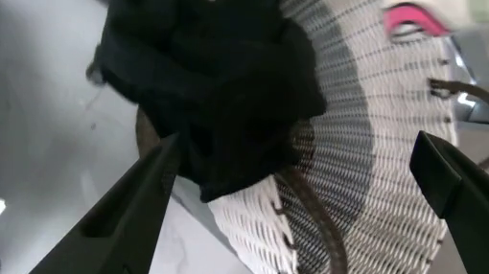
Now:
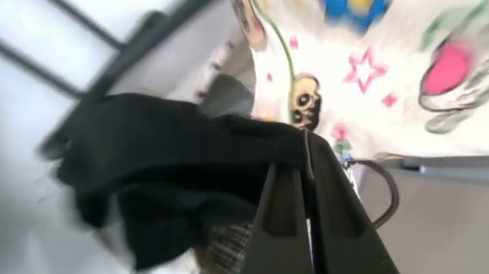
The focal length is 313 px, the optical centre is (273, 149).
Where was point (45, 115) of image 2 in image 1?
[91, 34]
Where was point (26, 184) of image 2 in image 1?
[75, 109]
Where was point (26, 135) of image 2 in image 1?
[72, 55]
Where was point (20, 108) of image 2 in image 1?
[65, 25]
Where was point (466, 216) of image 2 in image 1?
out of view
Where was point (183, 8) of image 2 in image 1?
out of view
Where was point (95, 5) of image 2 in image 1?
out of view
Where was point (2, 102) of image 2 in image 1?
[46, 17]
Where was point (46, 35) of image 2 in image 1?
out of view
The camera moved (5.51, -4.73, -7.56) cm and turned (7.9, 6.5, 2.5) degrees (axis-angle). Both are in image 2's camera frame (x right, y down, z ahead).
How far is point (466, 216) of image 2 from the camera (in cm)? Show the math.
Match in image 1: out of view, so can't triangulate
Estimated depth: about 98.5 cm
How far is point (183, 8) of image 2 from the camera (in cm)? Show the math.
Match in image 1: out of view, so can't triangulate
Estimated depth: about 34.4 cm
